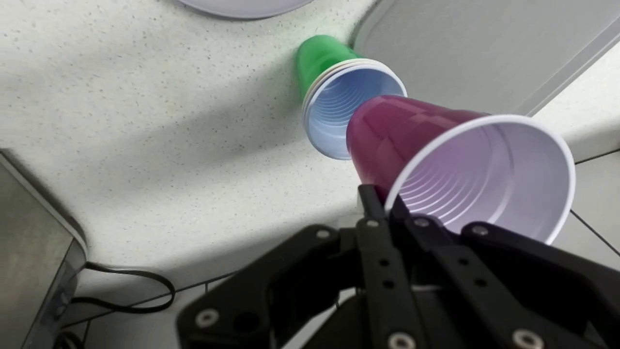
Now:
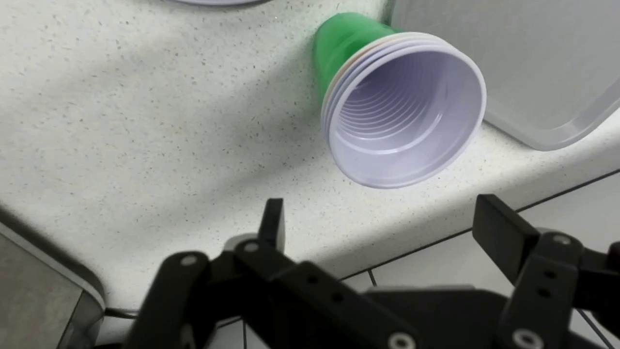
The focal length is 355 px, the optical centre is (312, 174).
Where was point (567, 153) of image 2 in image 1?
hidden
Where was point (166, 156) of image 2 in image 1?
[165, 128]
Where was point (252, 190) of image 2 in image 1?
[231, 165]
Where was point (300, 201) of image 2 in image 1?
[269, 180]
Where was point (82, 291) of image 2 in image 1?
[73, 238]
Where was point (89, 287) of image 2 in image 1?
[78, 236]
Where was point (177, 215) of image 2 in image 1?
[164, 181]
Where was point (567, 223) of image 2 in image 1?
hidden
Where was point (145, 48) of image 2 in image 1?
[164, 40]
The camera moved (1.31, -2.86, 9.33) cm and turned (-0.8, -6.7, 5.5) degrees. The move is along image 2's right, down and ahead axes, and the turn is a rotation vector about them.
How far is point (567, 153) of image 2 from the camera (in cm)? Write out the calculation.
In image 1: hidden, so can't triangulate
Depth by eye ~ 44.4 cm
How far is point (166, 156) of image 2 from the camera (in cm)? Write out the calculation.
In image 1: (165, 128)
Lens distortion: small
With the camera's turn undone = (165, 128) rotated by (0.8, 6.7, -5.5) degrees = (208, 137)
Parallax in x = 208 - 166 = 42 px
Pixels from centre = 208 - 312 = -104 px
Depth = (focal length * move right - pixels from centre * move ahead) / parallax = (355 * 1.31 - (-104) * 9.33) / 42 = (465.05 - (-970.32)) / 42 = 1435.37 / 42 = 34.2 cm
